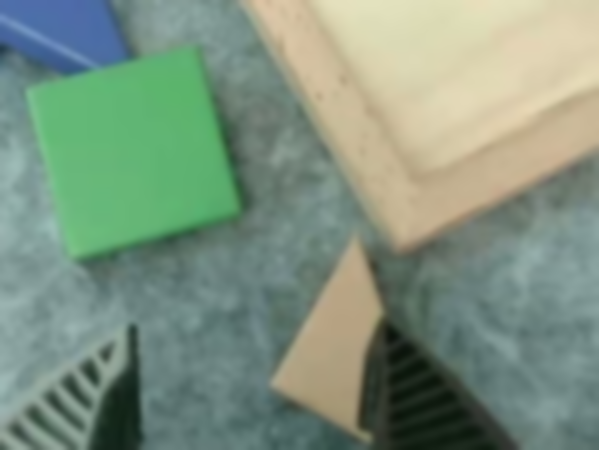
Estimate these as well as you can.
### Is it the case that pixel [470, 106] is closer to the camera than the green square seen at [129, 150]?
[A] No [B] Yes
A

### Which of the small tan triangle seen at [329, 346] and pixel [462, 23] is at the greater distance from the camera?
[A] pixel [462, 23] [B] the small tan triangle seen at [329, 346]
A

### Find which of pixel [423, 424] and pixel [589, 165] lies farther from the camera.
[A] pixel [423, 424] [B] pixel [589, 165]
B

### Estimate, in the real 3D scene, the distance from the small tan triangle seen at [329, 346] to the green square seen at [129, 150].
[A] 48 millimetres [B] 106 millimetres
A

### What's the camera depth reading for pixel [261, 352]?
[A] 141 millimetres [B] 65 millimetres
A

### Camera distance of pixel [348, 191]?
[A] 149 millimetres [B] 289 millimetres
A

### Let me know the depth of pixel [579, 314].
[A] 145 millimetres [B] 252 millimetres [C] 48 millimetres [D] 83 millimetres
A

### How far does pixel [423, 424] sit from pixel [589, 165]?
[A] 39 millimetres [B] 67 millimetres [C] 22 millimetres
B

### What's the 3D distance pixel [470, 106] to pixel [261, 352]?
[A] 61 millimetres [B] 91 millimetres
A

